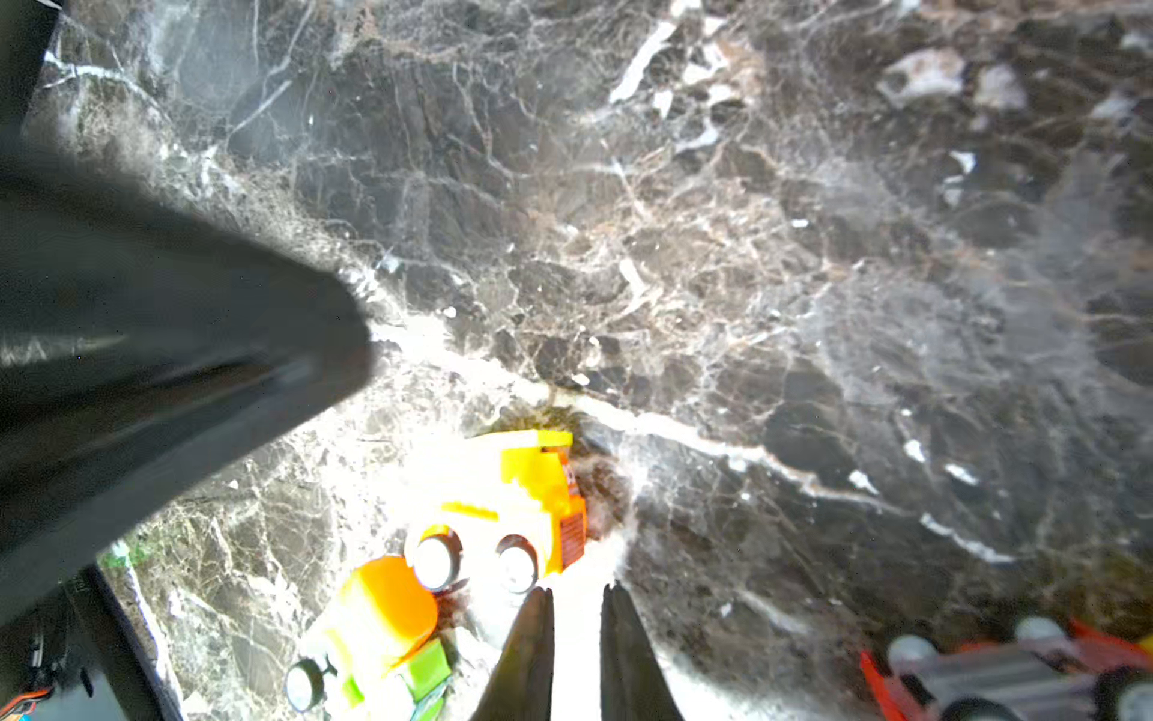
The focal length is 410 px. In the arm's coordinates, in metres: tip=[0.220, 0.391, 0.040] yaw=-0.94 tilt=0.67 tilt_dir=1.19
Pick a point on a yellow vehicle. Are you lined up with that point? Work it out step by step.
Yellow vehicle: pixel (517, 492)
Going straight down, the gripper lands at: (608, 562)
Gap right in the image ≈ -0.015 m
Gap up in the image ≈ 0.022 m
Image right, in the arm's axes = (cos(yaw), sin(yaw)) = (cos(-0.94), sin(-0.94)) = (0.590, -0.808)
Image up, in the arm's axes = (-sin(yaw), cos(yaw)) = (0.808, 0.590)
Move = gap right × image right + gap up × image up = -0.015 × (0.590, -0.808) + 0.022 × (0.808, 0.590) = (0.009, 0.025) m
Goal = tip + move = (0.220, 0.391) + (0.009, 0.025) = (0.229, 0.416) m
Length of the move = √(0.009² + 0.025²) = 0.027 m
Lined up (within 0.02 m)? 0.027 ≥ 0.02, so no
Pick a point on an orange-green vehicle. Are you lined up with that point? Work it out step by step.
Orange-green vehicle: pixel (381, 618)
Going straight down, the gripper lands at: (608, 562)
Gap right in the image ≈ -0.065 m
Gap up in the image ≈ -0.017 m
Image right, in the arm's axes = (cos(yaw), sin(yaw)) = (cos(-0.94), sin(-0.94)) = (0.590, -0.808)
Image up, in the arm's axes = (-sin(yaw), cos(yaw)) = (0.808, 0.590)
Move = gap right × image right + gap up × image up = -0.065 × (0.590, -0.808) + (-0.017) × (0.808, 0.590) = (-0.052, 0.042) m
Goal = tip + move = (0.220, 0.391) + (-0.052, 0.042) = (0.168, 0.433) m
Length of the move = √((-0.052)² + 0.042²) = 0.067 m
Lined up (within 0.02 m)? 0.067 ≥ 0.02, so no
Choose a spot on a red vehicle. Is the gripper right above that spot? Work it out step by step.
Red vehicle: pixel (998, 681)
Going straight down, the gripper lands at: (608, 562)
Gap right in the image ≈ 0.080 m
Gap up in the image ≈ -0.004 m
Image right, in the arm's axes = (cos(yaw), sin(yaw)) = (cos(-0.94), sin(-0.94)) = (0.590, -0.808)
Image up, in the arm's axes = (-sin(yaw), cos(yaw)) = (0.808, 0.590)
Move = gap right × image right + gap up × image up = 0.080 × (0.590, -0.808) + (-0.004) × (0.808, 0.590) = (0.044, -0.067) m
Goal = tip + move = (0.220, 0.391) + (0.044, -0.067) = (0.264, 0.324) m
Length of the move = √(0.044² + (-0.067)²) = 0.080 m
Lined up (within 0.02 m)? 0.080 ≥ 0.02, so no
